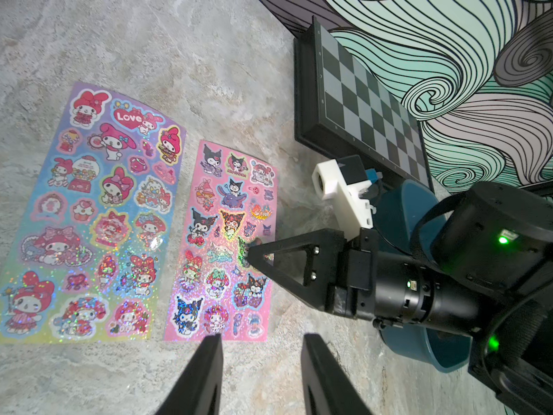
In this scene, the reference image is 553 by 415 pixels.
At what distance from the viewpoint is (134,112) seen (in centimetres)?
19.4

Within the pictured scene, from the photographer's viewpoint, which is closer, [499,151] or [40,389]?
[40,389]

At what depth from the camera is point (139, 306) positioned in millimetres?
164

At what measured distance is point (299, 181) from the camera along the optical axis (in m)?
0.309

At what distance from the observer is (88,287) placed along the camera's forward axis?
0.148 meters

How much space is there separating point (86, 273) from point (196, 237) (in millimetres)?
81

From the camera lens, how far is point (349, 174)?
0.248 m

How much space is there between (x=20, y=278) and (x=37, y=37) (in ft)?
0.540

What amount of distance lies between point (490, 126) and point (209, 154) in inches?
26.41

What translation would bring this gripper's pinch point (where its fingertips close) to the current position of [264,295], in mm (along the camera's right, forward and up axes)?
(-7, 139, -32)

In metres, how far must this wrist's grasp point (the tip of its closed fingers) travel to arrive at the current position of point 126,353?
0.123

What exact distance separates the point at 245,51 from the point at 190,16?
0.073 metres

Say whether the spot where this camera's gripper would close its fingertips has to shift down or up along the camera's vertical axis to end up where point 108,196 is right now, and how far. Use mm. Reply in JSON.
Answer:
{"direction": "up", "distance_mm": 60}

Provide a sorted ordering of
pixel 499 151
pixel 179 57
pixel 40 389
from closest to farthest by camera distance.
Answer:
pixel 40 389 < pixel 179 57 < pixel 499 151

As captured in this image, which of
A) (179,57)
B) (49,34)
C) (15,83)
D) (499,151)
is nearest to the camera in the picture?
(15,83)

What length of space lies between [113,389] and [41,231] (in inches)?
4.25

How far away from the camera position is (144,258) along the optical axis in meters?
0.173

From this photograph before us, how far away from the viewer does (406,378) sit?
35.6cm

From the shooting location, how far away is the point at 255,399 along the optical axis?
0.203 meters

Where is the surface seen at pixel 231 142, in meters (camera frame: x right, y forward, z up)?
(-0.051, 0.255, 0.067)

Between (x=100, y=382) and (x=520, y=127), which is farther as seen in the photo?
(x=520, y=127)

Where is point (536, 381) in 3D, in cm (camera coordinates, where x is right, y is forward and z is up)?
(18.0, 17.1, -11.3)

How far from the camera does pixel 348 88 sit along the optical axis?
1.233 feet

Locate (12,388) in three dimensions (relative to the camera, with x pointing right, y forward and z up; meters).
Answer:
(-0.147, 0.118, -0.094)

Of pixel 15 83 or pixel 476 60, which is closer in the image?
pixel 15 83

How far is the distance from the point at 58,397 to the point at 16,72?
202 millimetres

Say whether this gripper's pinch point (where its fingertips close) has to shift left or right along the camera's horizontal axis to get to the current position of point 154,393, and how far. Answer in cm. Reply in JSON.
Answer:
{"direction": "left", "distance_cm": 8.1}
